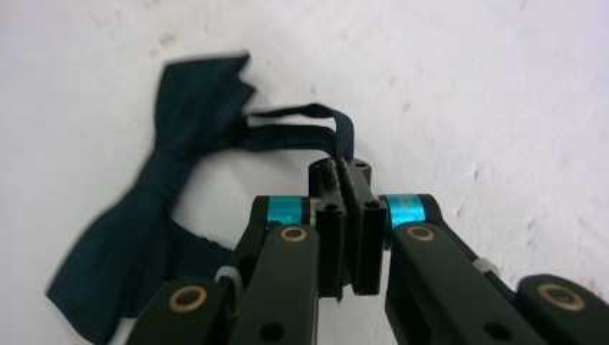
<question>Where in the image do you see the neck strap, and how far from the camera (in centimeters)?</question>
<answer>(302, 130), 13 centimetres</answer>
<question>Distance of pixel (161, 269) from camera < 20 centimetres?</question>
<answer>yes</answer>
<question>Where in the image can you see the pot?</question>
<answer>I don't see any pot in this image.</answer>
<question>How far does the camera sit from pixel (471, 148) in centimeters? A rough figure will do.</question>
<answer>It's roughly 14 centimetres from the lens.</answer>
